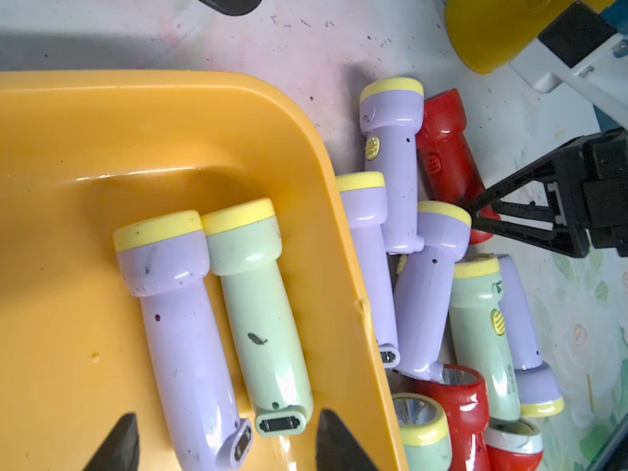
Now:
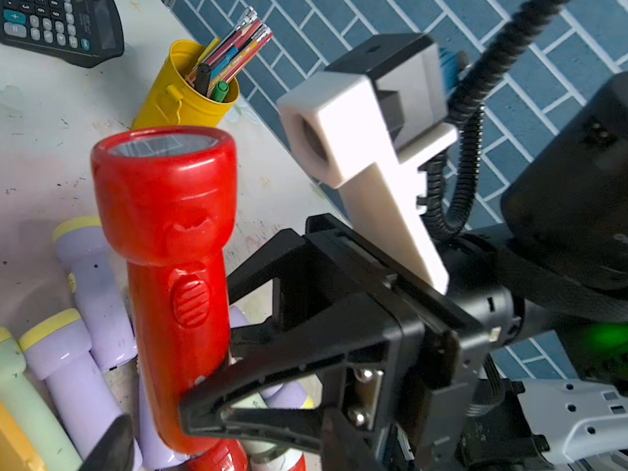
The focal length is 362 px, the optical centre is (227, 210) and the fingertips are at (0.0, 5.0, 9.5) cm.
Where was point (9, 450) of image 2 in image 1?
[342, 278]
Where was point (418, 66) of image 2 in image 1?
out of view
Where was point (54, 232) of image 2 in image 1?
[368, 87]
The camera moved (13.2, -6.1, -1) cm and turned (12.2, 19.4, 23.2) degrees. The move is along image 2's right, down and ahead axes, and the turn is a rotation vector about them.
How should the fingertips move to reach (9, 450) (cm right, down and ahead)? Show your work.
Same point in image 1: (342, 278)
Lens distortion: small
With the camera's turn undone = (342, 278) rotated by (-12.2, -19.4, -23.2) degrees = (254, 327)
Disparity in x = 254 - 9 = 245 px
Pixels from centre = 254 - 227 = 27 px
Depth = (focal length * move right - pixels from centre * move ahead) / disparity = (362 * 13.2 - 27 * (-1)) / 245 = (4778.4 - (-27)) / 245 = 4805.4 / 245 = 19.6 cm
Right of the camera ~ -11.8 cm
Down from the camera ~ 12.1 cm
From the fingertips = (right, down, depth) - fingertips = (-11.8, 12.1, 19.6) - (0.0, 5.0, 9.5) = (-11.8, 7.1, 10.1) cm
If I closed now, would that point be between the fingertips? no
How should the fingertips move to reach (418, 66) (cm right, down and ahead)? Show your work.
Same point in image 1: out of view, so can't triangulate
Estimated depth ~ 11.8 cm
Right of the camera ~ 6.2 cm
Down from the camera ~ -4.4 cm
From the fingertips = (right, down, depth) - fingertips = (6.2, -4.4, 11.8) - (0.0, 5.0, 9.5) = (6.2, -9.4, 2.3) cm
If I closed now, would that point be between the fingertips? no
